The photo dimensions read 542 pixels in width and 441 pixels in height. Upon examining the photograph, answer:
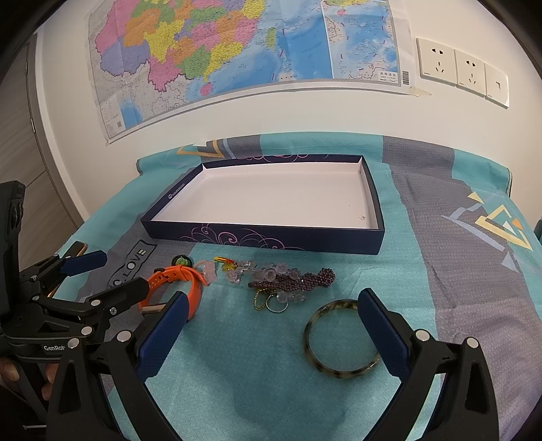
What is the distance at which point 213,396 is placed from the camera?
0.361 feet

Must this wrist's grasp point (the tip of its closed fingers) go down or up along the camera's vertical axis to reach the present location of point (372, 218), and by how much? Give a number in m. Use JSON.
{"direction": "up", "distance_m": 0.054}

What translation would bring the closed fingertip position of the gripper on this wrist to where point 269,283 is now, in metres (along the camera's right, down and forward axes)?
(-0.003, 0.003, 0.038)

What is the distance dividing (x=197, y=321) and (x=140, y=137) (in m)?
0.622

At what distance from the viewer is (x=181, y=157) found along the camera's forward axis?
0.487 m

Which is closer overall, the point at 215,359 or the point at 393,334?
the point at 393,334

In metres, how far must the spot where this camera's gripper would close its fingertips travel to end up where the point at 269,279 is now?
0.040

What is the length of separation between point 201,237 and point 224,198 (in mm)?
96

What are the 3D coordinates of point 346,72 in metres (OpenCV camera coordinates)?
(0.138, -0.301, 0.281)

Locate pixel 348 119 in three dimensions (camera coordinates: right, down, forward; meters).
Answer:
(0.149, -0.226, 0.343)

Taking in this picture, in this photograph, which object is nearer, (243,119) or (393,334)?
(393,334)

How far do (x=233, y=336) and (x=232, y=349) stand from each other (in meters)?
0.012

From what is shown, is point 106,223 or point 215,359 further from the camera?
point 106,223

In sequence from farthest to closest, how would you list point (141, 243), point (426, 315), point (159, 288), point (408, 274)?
point (141, 243)
point (159, 288)
point (408, 274)
point (426, 315)

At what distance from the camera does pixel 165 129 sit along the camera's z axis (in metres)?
0.469

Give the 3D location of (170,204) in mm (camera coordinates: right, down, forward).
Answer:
(-161, -48, 299)

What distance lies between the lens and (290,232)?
191 millimetres

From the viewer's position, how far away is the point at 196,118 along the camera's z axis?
1.410 ft

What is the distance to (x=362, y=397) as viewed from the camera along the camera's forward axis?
0.094 m

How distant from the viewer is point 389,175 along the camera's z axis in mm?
285

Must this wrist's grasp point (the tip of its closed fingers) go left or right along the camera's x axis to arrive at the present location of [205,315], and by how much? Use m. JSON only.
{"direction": "left", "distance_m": 0.060}

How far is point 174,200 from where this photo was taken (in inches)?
12.10

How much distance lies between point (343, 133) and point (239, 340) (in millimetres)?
392

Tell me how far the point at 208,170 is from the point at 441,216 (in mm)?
399

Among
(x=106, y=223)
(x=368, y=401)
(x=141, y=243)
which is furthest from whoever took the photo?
(x=106, y=223)

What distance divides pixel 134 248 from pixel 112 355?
0.821ft

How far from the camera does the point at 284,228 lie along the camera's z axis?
190 mm
